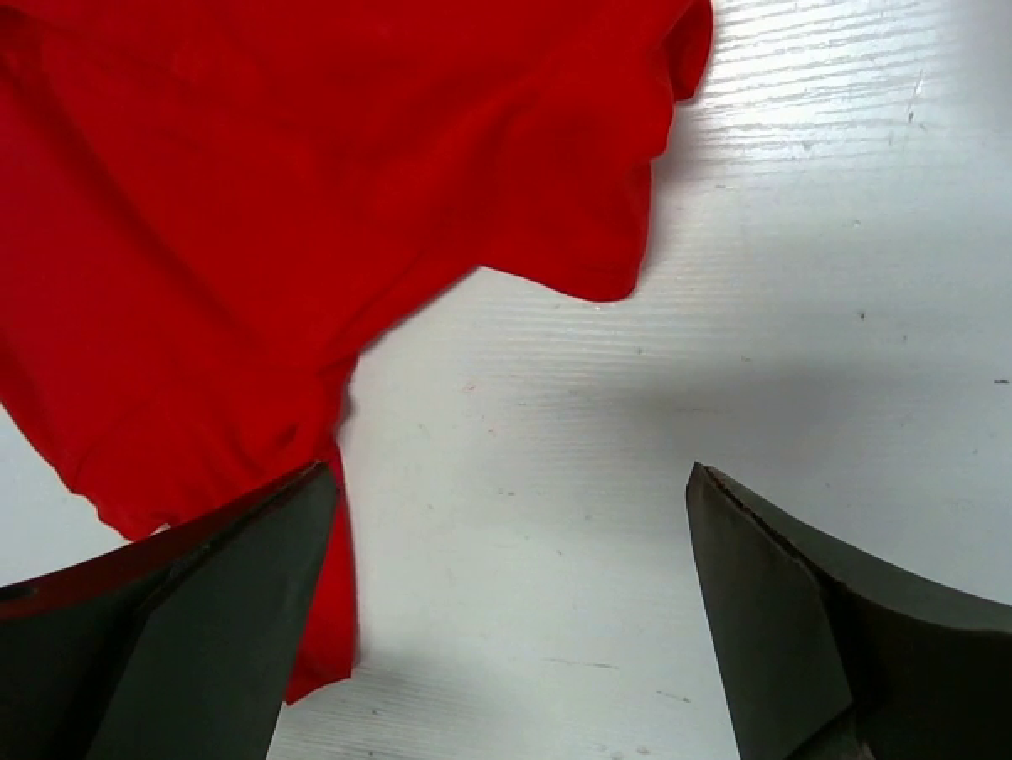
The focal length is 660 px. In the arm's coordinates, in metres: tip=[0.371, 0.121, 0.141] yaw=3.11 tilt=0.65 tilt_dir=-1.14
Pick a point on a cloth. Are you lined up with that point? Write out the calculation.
Cloth: at (247, 177)
Going straight down, the gripper lands at: (626, 353)
Offset right in the picture: about -0.168 m
Offset up in the picture: about 0.067 m
Picture right, in the arm's axes = (cos(yaw), sin(yaw)) = (cos(3.11), sin(3.11)) = (-1.000, 0.032)
Picture up, in the arm's axes = (-sin(yaw), cos(yaw)) = (-0.032, -1.000)
Move = offset right * picture right + offset up * picture up = -0.168 * (-1.000, 0.032) + 0.067 * (-0.032, -1.000) = (0.166, -0.072) m
Goal = tip + move = (0.371, 0.121) + (0.166, -0.072) = (0.537, 0.049) m
Distance to move = sqrt(0.166^2 + (-0.072)^2) = 0.181 m
Lined up (within 0.02 m)? 0.181 >= 0.02, so no
